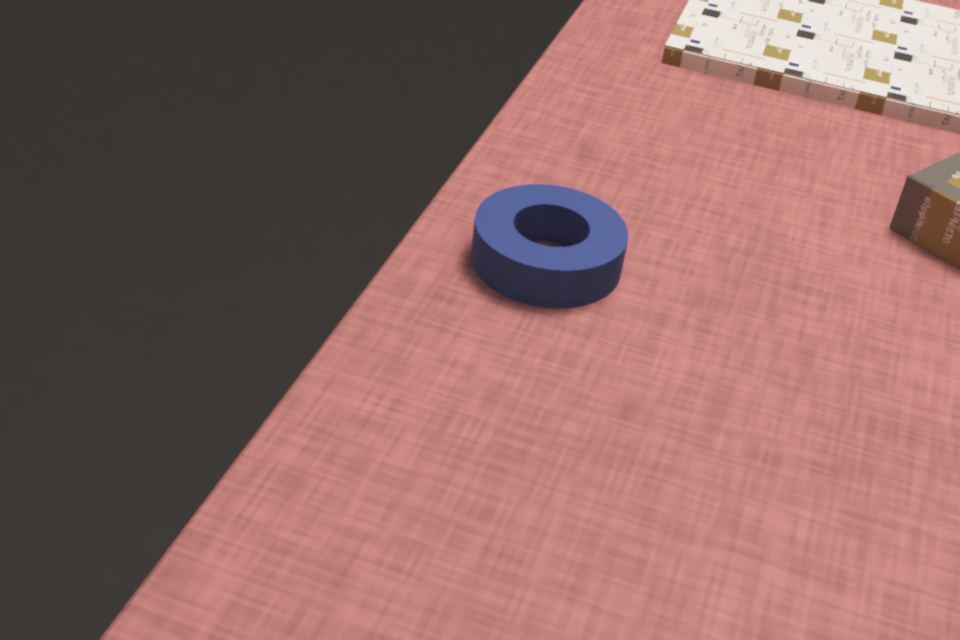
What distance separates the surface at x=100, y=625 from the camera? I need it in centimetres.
122.9 cm
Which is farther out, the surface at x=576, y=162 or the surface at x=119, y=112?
the surface at x=119, y=112
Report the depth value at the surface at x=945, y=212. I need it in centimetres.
56.2 cm
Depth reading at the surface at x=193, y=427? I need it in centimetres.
145.8 cm
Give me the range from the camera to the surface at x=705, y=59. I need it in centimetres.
69.4 cm
